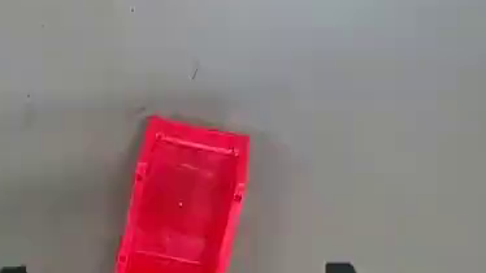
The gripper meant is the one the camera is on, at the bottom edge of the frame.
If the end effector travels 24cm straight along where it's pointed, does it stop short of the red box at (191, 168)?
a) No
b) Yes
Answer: b
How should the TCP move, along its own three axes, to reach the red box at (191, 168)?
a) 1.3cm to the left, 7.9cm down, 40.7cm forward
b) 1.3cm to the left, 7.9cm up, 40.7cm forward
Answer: a
